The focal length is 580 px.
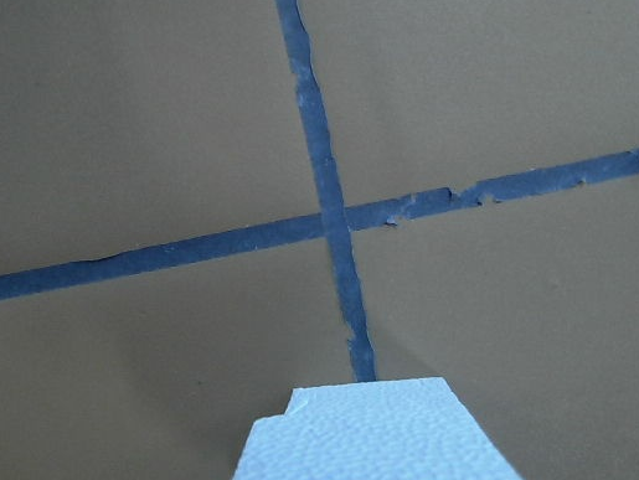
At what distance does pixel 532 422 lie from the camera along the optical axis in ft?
0.747

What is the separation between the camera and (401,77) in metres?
0.229

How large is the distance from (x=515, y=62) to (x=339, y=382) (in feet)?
0.476

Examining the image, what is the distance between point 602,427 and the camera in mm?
227

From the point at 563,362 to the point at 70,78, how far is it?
22.7cm

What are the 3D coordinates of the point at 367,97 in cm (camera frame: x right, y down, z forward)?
(1.9, -5.7, 22.9)

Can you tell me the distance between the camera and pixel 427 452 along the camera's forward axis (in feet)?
0.472

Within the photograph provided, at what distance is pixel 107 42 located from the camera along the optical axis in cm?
23.2

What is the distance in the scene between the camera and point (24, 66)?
23.3 centimetres

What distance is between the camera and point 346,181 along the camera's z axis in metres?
0.230

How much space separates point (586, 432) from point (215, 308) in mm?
155

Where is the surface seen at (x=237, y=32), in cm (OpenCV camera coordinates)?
(-3.3, -8.3, 23.1)

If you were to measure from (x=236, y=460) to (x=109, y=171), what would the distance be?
126mm

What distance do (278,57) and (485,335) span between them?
13.8 centimetres

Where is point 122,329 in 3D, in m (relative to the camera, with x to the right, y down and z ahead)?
(-0.079, 0.036, 0.233)

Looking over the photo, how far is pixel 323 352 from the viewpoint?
0.755 ft

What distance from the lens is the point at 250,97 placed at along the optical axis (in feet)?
0.756
